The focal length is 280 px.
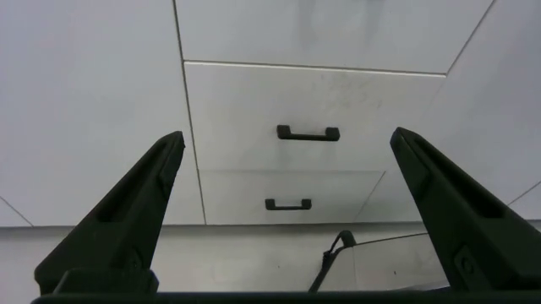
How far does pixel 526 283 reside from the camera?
0.213ft

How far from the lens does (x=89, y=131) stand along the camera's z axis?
1.353 feet

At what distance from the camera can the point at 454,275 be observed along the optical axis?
8.8 cm

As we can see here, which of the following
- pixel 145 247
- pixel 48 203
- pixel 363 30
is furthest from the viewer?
pixel 48 203

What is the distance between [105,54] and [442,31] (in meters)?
0.42

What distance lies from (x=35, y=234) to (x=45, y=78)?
0.48 metres

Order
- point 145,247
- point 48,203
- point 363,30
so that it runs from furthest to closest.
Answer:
1. point 48,203
2. point 363,30
3. point 145,247

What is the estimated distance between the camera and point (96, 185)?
503mm

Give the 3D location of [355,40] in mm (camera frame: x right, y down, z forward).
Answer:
(107, -148, 347)

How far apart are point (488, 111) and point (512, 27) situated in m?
0.14

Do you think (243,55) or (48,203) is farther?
(48,203)

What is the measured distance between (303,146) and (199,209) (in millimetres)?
267

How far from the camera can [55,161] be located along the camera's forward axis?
0.45 m

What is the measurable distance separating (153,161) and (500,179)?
0.71 meters

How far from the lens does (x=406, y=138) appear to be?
11.8 cm

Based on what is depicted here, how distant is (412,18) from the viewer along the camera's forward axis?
0.33m

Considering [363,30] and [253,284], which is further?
[253,284]

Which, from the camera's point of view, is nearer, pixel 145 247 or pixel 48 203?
pixel 145 247

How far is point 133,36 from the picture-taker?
1.049 feet

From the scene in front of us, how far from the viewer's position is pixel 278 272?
0.67 m

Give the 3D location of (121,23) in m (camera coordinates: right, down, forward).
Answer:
(-0.168, -0.151, 0.307)

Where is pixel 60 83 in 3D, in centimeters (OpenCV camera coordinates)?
(-27.2, -9.6, 35.3)

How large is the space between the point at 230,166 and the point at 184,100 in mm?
153
